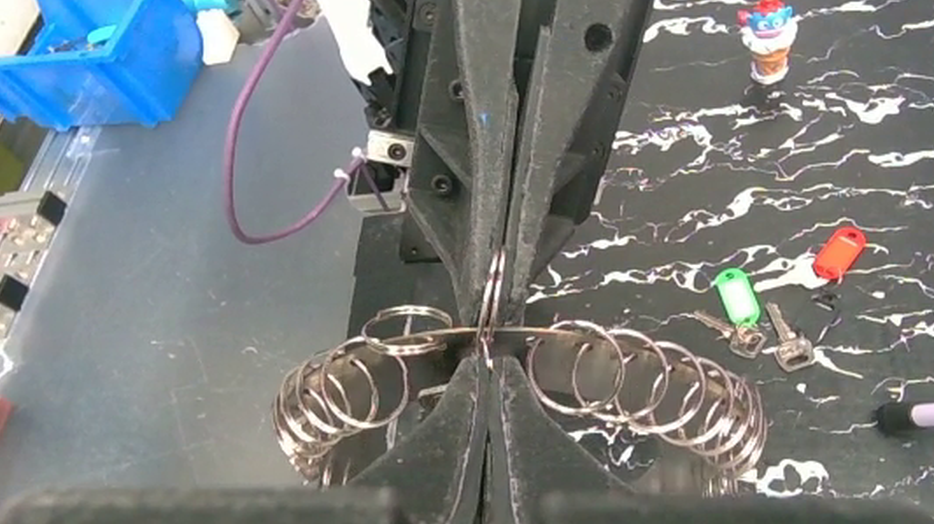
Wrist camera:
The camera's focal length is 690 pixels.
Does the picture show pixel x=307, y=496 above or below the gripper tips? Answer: below
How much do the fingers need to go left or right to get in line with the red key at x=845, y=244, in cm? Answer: right 25.5 cm
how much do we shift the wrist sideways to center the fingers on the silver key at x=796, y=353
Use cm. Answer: right 20.7 cm
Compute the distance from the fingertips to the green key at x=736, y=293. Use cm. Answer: ~39.6 cm
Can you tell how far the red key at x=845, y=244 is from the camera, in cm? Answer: ~50.0 cm
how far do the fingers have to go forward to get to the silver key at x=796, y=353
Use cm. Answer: ~18.8 cm
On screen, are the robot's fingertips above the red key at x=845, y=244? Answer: no
